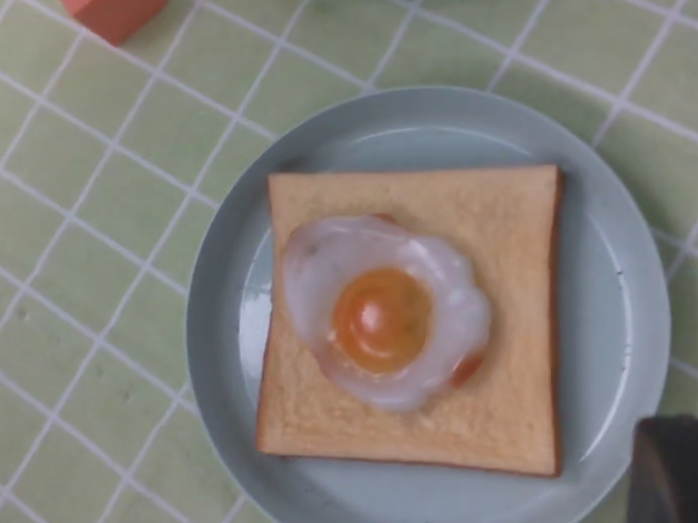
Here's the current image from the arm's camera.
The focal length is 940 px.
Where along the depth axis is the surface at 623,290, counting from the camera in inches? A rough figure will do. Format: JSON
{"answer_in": 14}

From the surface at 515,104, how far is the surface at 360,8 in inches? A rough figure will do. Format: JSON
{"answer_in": 4}

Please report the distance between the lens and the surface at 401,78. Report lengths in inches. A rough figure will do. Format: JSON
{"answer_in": 16}

